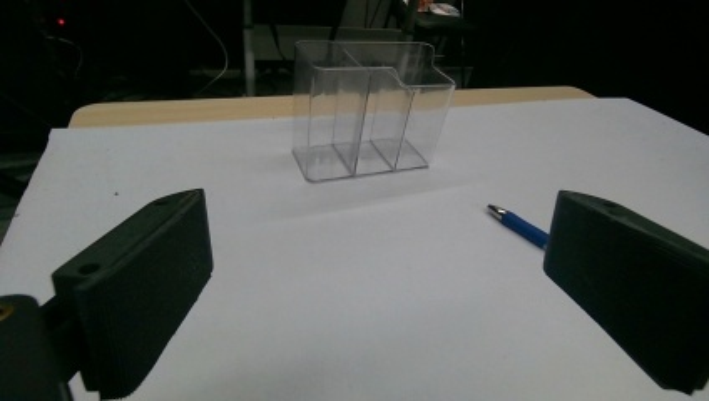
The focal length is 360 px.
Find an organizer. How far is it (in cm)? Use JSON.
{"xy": [373, 92], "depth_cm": 29.3}
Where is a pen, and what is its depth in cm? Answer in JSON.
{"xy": [512, 221], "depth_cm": 30.0}
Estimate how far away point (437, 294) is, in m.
0.244
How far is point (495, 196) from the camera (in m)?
0.342
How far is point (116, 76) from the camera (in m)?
1.648
